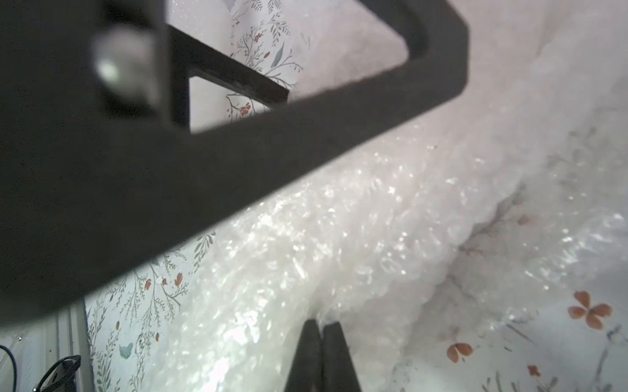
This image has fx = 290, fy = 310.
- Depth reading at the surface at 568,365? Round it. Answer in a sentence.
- The surface at 568,365 appears at a camera distance of 11 cm.
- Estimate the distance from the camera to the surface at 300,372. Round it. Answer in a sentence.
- The surface at 300,372 lies at roughly 7 cm from the camera.
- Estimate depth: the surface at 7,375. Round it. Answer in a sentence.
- Measured from the camera, the surface at 7,375 is 48 cm away.
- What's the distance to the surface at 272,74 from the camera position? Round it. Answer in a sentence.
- Looking through the camera, the surface at 272,74 is about 31 cm away.
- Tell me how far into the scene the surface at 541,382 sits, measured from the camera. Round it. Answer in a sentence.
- The camera sees the surface at 541,382 at a depth of 12 cm.
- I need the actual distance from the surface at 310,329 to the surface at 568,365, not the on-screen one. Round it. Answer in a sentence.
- Measured in 3D, the distance from the surface at 310,329 to the surface at 568,365 is 11 cm.
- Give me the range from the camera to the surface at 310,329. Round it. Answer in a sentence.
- From the lens, the surface at 310,329 is about 9 cm away.
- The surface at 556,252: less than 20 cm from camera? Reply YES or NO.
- YES
